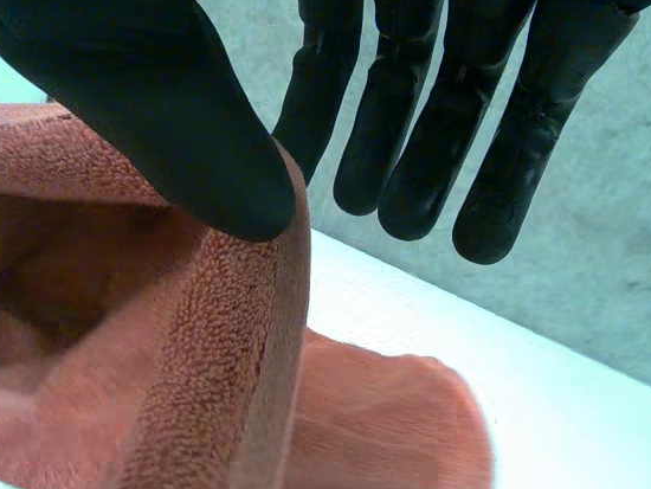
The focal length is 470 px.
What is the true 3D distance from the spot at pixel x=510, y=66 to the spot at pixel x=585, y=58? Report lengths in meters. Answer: 0.524 meters.
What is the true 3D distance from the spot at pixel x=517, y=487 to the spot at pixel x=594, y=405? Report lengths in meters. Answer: 0.193 meters.
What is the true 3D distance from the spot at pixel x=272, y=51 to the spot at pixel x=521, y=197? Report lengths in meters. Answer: 0.642 meters.
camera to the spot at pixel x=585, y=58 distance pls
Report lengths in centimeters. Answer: 10.1 centimeters.
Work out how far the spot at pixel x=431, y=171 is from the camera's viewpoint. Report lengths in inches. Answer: 5.0 inches.
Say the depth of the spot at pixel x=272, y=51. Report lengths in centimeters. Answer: 68.4 centimeters.
